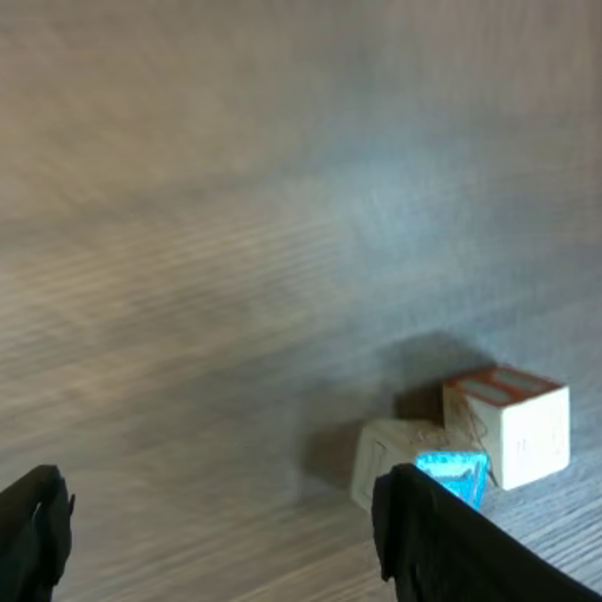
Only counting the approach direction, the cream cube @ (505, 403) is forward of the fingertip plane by 7.4 cm.
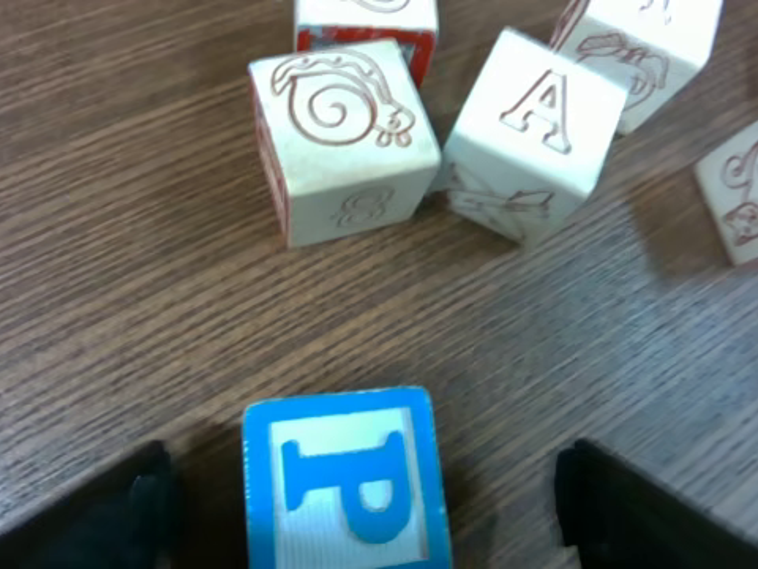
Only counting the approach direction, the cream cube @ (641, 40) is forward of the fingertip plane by 5.8 cm.
